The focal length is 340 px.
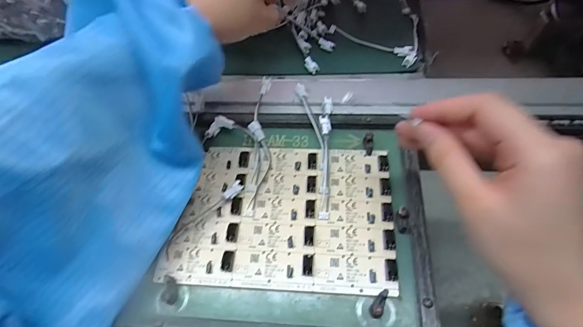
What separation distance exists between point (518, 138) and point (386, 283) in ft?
0.476

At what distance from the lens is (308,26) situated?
0.402m

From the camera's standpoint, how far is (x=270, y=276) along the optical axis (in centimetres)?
27.1

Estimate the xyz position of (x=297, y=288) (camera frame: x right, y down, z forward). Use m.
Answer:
(0.004, 0.098, 0.266)

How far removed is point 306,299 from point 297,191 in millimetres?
92

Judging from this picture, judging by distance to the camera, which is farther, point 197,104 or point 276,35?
point 276,35

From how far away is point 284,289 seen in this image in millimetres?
266

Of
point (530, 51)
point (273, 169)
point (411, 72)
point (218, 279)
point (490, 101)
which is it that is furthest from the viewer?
point (530, 51)

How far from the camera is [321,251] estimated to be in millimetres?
279

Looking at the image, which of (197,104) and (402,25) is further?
(402,25)

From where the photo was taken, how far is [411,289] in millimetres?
261

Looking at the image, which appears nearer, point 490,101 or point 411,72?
point 490,101

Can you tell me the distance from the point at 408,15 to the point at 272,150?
24.6 centimetres

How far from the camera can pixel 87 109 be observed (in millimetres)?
201

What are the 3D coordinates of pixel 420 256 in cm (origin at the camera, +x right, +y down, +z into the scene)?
(10.0, 7.2, 26.4)

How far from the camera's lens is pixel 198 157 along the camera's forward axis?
254 mm

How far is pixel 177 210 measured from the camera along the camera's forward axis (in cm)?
26.0

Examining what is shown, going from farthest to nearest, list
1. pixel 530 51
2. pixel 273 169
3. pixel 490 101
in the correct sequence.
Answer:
pixel 530 51
pixel 273 169
pixel 490 101

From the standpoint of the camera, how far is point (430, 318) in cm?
24.2

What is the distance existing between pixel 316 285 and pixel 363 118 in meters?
0.162

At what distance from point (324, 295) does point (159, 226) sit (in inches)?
5.39

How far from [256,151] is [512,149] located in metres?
0.212

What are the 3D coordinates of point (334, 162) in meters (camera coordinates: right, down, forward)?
(0.041, -0.001, 0.320)
